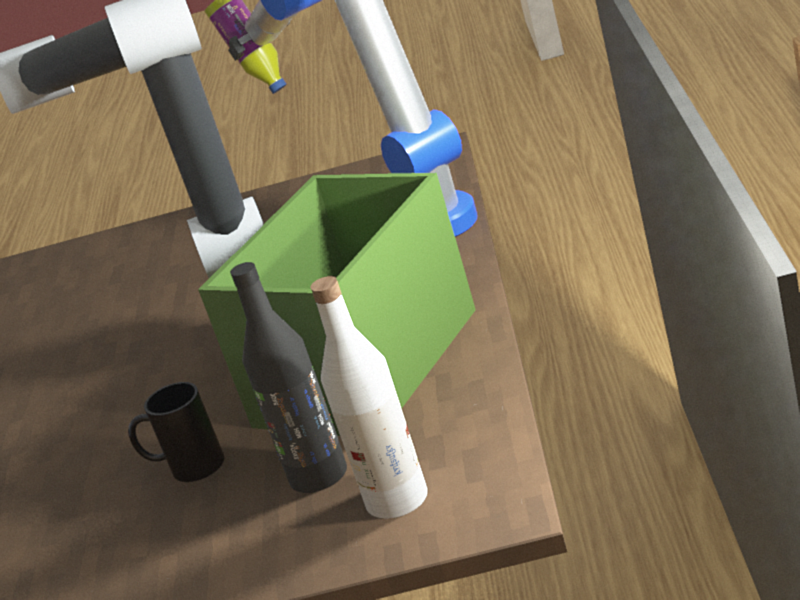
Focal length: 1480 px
the bottle at (287, 391) depth: 1.7 m
3D distance between the mug at (180, 432) and the bottle at (287, 391): 0.2 m
the spot at (405, 393) z distance from camera: 1.9 m
